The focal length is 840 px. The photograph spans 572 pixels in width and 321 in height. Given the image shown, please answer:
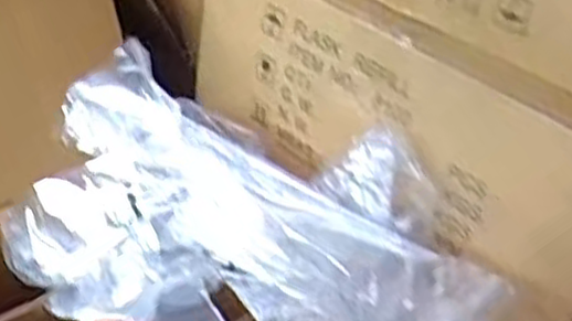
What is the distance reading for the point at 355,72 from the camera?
2.408 feet

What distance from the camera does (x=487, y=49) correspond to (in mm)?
675

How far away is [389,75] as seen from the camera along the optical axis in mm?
706

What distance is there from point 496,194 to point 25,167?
1.344 feet

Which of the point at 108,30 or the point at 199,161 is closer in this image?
the point at 199,161

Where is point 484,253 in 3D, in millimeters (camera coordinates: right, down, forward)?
(160, 76, 702)

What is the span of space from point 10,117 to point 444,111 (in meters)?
0.381

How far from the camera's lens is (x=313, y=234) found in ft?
2.101

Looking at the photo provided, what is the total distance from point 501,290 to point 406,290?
0.238ft

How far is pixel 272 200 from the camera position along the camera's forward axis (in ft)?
2.241

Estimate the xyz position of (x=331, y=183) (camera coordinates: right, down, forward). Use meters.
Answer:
(0.037, 0.019, 0.702)

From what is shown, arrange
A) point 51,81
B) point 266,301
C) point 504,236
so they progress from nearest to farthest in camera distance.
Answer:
point 266,301 → point 504,236 → point 51,81

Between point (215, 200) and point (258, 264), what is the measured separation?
68mm

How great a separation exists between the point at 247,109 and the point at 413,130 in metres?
0.209

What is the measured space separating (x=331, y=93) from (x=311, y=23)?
6.4 centimetres

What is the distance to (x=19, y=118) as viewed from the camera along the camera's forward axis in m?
0.755

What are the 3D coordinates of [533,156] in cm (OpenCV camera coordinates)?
(17.7, -0.3, 62.9)

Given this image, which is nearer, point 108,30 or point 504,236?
point 504,236

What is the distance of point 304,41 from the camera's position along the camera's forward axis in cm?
76.7

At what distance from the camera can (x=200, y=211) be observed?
659 mm

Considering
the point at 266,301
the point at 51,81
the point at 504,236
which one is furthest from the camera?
the point at 51,81

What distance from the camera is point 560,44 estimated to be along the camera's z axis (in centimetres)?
62.6
